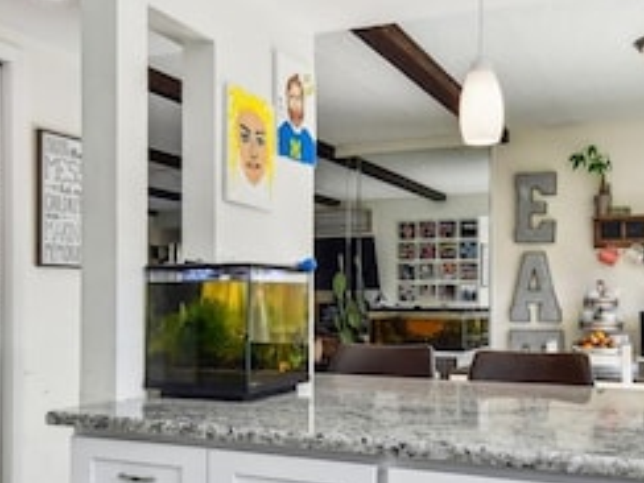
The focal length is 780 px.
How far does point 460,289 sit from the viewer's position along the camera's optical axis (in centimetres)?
520

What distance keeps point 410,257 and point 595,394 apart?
3362 mm

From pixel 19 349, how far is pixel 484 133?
72.3 inches

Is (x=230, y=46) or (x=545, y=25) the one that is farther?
(x=545, y=25)

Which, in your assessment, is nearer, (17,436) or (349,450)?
(349,450)

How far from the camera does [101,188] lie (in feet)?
6.45

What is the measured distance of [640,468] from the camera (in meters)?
1.13

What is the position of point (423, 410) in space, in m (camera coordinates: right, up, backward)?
(0.23, -0.38, -1.69)

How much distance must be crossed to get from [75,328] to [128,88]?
4.85 feet

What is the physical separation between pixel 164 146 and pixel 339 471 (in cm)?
432

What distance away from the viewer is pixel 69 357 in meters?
3.13

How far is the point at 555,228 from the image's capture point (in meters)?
5.08

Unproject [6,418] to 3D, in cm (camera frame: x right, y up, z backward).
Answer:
(-116, -66, -289)

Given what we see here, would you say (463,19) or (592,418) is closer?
(592,418)

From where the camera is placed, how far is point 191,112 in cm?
235

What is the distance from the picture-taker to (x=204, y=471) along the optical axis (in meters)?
1.51

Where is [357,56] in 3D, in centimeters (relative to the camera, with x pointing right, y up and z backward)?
(18, 86, -380)

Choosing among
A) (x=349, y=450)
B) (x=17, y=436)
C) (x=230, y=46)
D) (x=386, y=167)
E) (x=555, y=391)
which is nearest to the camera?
(x=349, y=450)

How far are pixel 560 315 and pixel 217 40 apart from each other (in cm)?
340

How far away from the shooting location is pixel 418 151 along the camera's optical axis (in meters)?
5.37

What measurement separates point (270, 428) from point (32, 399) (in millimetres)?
1818

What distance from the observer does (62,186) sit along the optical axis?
313 centimetres

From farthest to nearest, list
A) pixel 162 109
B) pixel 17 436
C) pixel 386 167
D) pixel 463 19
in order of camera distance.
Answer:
pixel 386 167
pixel 162 109
pixel 463 19
pixel 17 436
